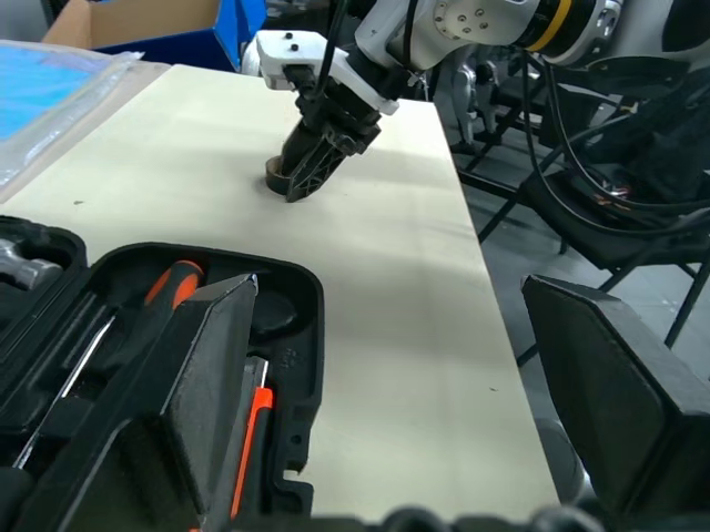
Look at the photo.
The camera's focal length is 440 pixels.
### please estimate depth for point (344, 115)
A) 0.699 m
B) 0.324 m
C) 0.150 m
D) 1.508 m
B

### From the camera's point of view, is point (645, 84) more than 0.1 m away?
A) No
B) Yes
B

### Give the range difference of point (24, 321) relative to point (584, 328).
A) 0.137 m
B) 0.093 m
A

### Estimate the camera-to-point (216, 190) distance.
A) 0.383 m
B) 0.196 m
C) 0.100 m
A

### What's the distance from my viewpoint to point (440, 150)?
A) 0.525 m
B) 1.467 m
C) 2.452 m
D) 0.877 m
A

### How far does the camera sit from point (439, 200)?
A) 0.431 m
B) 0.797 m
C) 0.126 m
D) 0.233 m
A

